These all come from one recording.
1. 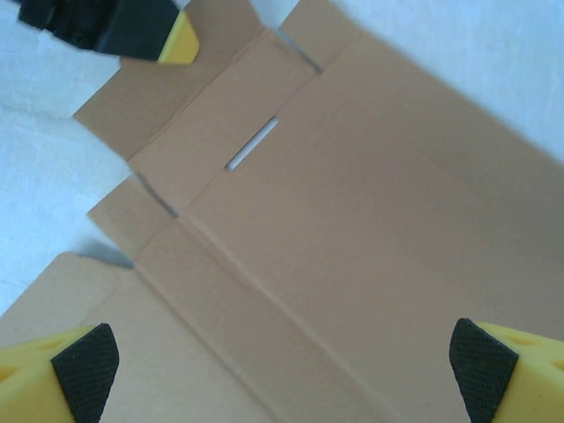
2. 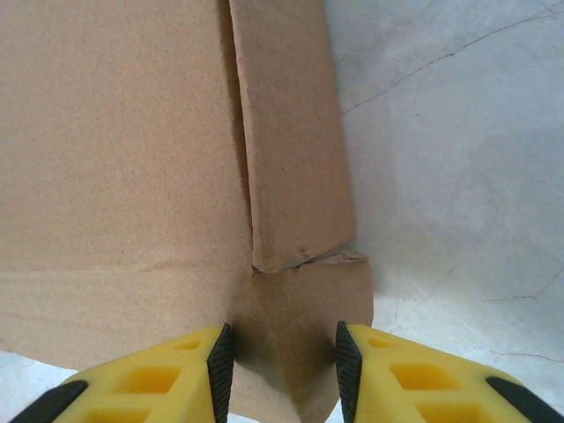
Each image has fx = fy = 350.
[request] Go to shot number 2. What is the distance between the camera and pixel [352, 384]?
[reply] 74 millimetres
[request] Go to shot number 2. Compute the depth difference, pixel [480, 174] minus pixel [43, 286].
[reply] -76 millimetres
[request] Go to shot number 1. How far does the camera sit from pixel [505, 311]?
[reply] 231 millimetres
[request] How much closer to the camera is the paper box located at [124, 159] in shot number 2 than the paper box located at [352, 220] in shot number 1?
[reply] 141 millimetres
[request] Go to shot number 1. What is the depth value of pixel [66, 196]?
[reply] 281 millimetres
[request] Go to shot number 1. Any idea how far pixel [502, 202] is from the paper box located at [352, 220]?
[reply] 108 millimetres
